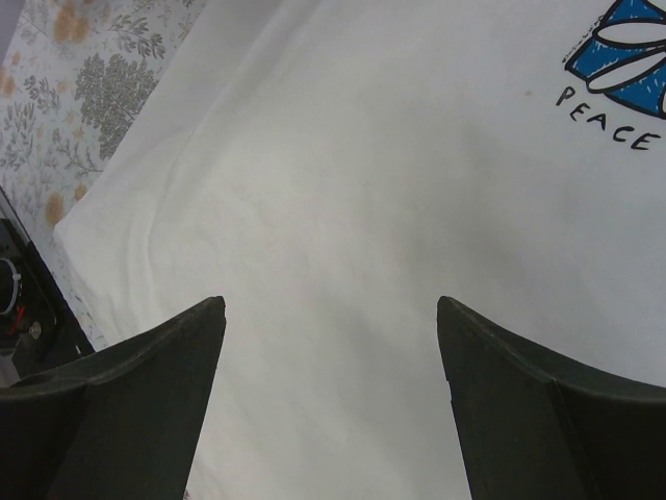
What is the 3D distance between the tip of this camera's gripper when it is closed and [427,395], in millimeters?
114

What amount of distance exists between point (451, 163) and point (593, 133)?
0.069 m

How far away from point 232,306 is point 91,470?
9.46 inches

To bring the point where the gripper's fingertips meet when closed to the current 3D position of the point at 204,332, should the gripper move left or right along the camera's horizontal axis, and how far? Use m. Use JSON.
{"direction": "left", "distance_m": 0.038}

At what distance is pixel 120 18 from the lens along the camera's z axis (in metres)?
0.412

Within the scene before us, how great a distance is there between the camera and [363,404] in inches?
9.79

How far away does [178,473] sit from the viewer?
0.347ft

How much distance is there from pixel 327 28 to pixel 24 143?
1.446ft

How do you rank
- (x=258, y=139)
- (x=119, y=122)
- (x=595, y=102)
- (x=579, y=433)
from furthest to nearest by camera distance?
(x=119, y=122), (x=258, y=139), (x=595, y=102), (x=579, y=433)

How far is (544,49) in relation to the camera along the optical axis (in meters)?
0.210

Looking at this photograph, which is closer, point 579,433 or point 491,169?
point 579,433

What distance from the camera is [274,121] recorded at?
298 millimetres

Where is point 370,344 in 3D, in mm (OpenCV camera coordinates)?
(23, 54, 249)

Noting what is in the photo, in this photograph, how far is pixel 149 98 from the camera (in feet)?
1.243

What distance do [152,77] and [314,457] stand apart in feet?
1.163

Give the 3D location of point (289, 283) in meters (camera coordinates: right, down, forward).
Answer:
(-0.030, 0.020, 0.283)

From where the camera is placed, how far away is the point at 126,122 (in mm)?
395

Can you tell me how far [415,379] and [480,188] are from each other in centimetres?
11.3

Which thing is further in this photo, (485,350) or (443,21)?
(443,21)

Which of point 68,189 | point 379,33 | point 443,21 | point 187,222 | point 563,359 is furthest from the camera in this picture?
point 68,189

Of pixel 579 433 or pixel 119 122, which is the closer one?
pixel 579 433

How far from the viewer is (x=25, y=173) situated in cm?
49.6

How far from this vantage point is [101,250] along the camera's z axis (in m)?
0.396

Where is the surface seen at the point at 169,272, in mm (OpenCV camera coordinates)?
(-139, 15, 345)

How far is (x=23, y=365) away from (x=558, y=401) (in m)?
0.580

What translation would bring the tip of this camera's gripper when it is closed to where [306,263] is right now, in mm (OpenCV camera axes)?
(-17, -13, 127)

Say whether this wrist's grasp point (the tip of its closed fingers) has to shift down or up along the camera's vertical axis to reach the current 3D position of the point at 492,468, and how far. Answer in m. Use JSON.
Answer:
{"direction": "down", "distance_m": 0.032}
